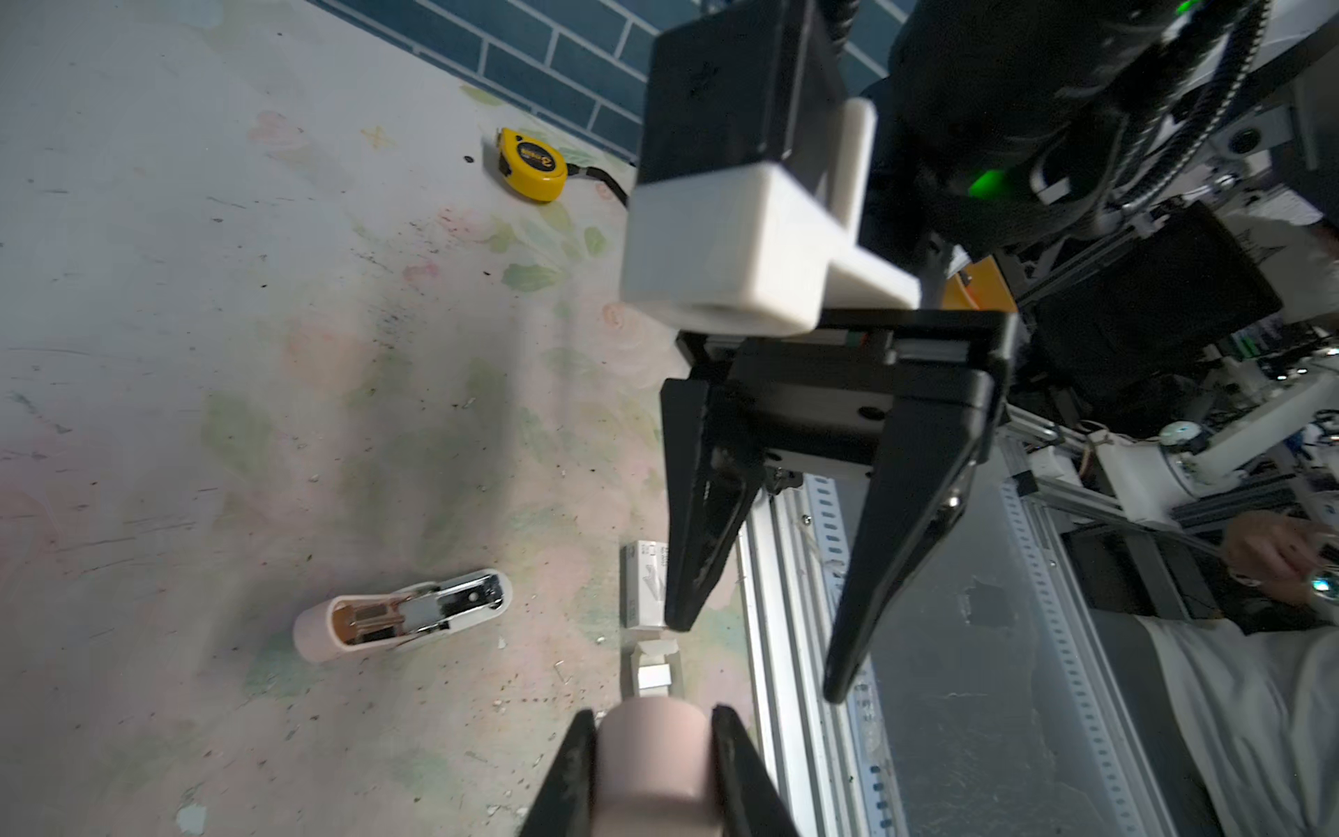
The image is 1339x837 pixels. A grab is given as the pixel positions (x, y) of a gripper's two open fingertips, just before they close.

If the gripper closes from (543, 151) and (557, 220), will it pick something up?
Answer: Yes

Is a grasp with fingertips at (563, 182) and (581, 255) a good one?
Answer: No

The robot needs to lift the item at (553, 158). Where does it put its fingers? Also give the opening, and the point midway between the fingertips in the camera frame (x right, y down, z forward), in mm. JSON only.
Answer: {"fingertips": [[485, 162], [570, 192]], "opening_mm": 77, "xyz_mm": [-111, -236, 426]}

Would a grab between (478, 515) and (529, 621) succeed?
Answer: No

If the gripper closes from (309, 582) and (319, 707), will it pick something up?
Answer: Yes

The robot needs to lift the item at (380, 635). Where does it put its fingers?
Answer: [[342, 552], [396, 699]]

